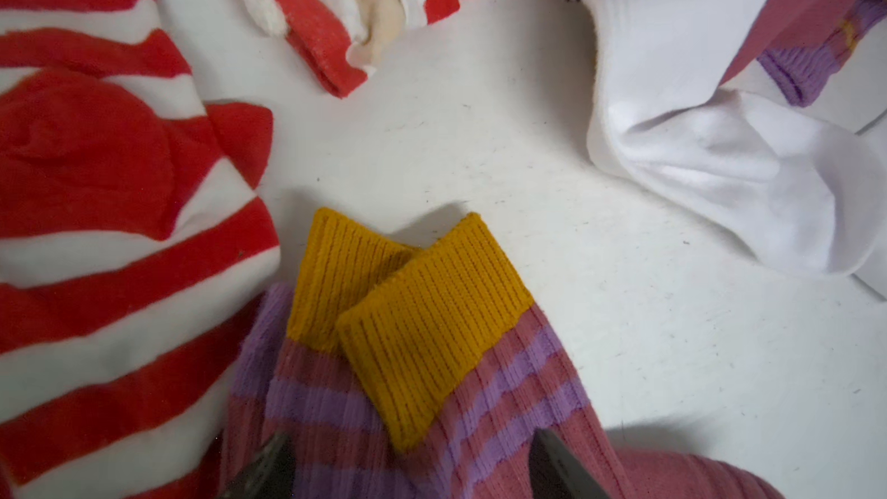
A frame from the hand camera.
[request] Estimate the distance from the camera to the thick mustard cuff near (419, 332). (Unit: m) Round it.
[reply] 0.12 metres
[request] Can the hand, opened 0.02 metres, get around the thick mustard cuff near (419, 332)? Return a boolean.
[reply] false
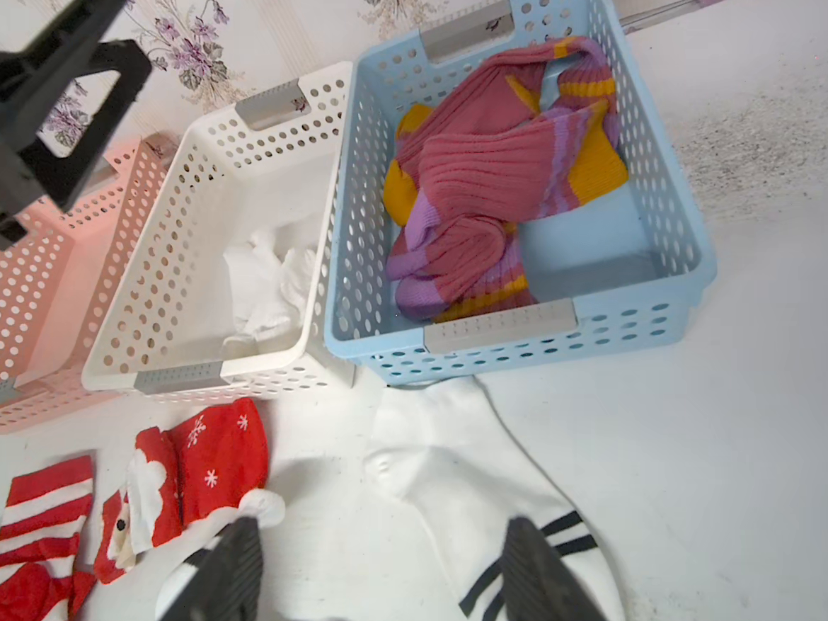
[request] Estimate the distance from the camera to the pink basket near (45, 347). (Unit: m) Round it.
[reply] 0.57 metres
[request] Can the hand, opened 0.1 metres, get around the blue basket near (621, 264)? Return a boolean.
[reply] false
